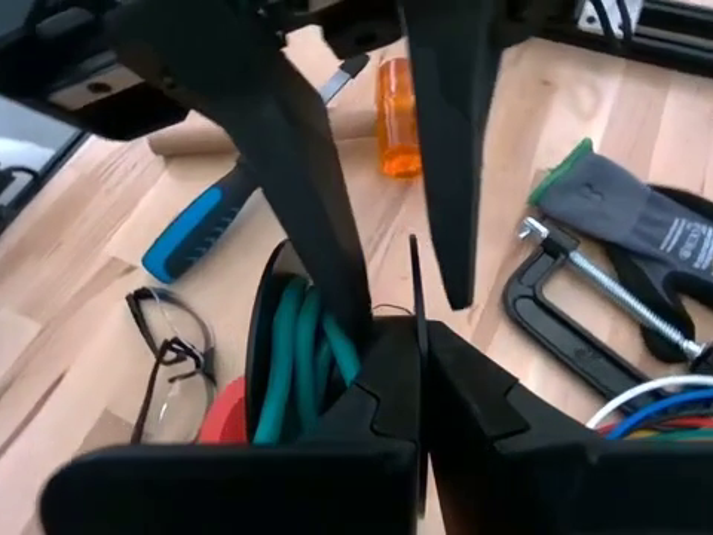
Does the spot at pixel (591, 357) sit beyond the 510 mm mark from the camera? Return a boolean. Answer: False
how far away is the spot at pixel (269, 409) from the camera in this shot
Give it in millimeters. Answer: Looks like 98 mm.
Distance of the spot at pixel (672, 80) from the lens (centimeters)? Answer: Close to 45 cm.
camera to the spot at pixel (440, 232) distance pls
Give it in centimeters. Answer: Approximately 9 cm.
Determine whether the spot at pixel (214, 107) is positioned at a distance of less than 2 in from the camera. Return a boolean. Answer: False
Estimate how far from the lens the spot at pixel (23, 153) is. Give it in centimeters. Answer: Around 46 cm.
